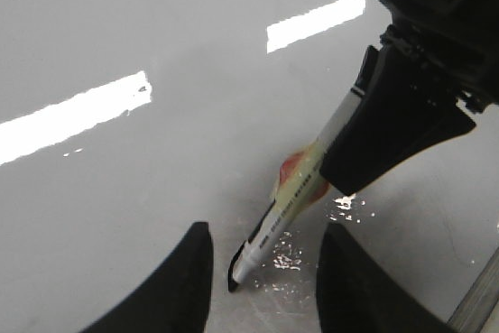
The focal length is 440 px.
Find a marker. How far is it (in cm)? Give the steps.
Location: (304, 181)
Edges: (282, 179), (311, 201)
Span in pixels = √((311 - 282)² + (201 - 179)²) = 36 px
Actual span ≈ 2.0 cm
Depth = focal length · actual span / span in pixels = 440 · 2.0 / 36 = 24.4 cm
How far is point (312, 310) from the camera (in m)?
0.27
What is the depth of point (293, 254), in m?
0.28
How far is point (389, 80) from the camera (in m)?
0.21
